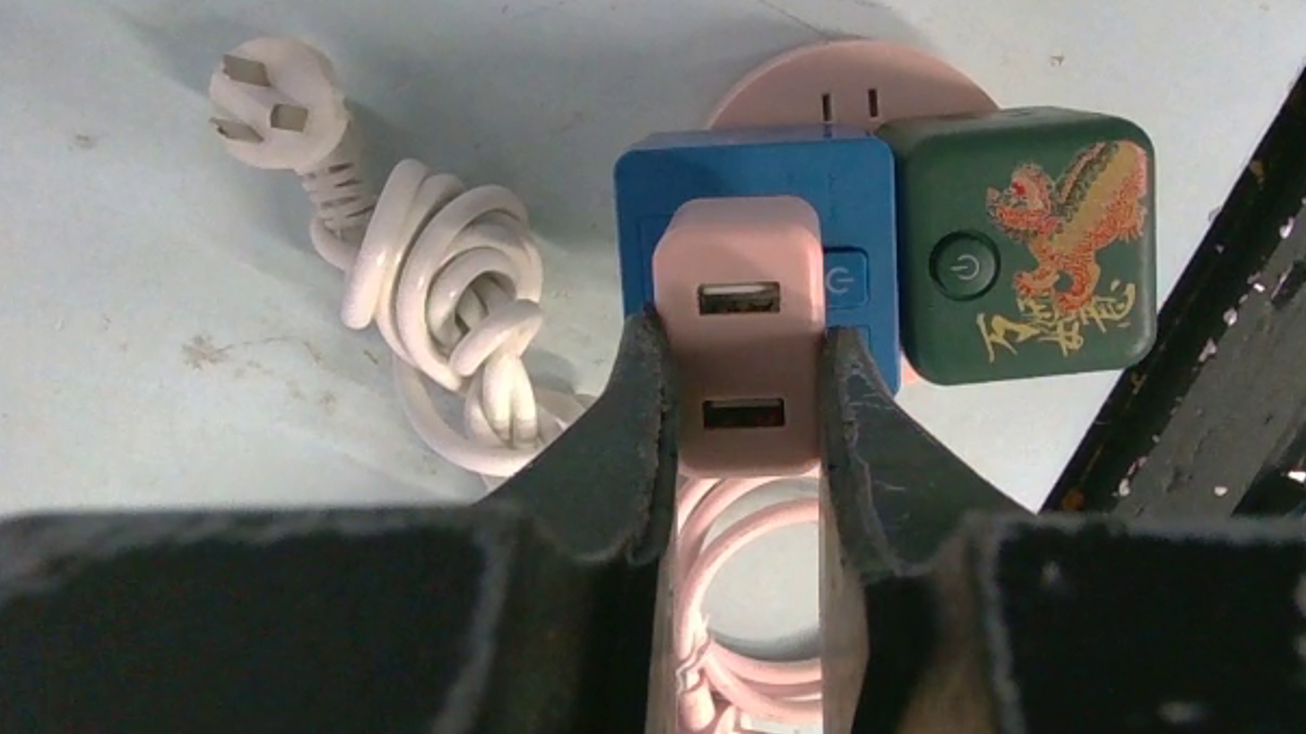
**Question:** Which way across the photo must the green dragon-printed cube at (x=1023, y=180) be dragged so that it reaches the pink plug block at (x=735, y=267)? Answer right or left.
**Answer:** Left.

**Question:** Is the width of the green dragon-printed cube at (x=1023, y=180) larger than 3cm? (Y/N)
**Answer:** Y.

